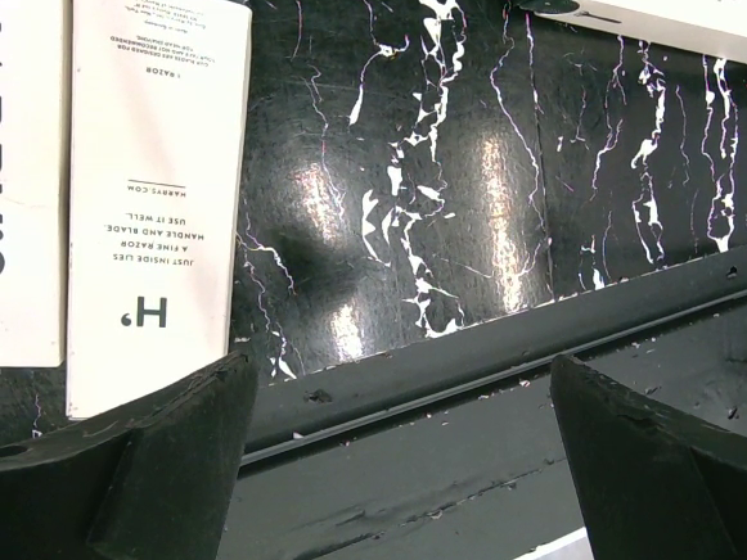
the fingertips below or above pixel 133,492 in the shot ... above
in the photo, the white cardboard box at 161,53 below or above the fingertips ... above
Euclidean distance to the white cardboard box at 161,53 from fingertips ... 143 millimeters
